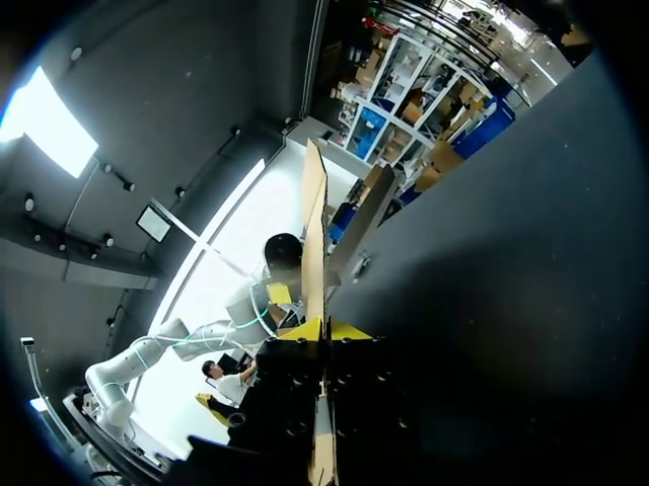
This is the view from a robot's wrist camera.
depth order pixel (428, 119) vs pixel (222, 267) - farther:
Pixel (222, 267)
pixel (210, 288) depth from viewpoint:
3.1 m
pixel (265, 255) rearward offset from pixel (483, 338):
0.2 m
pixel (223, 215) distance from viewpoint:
3.2 m
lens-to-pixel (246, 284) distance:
0.4 m
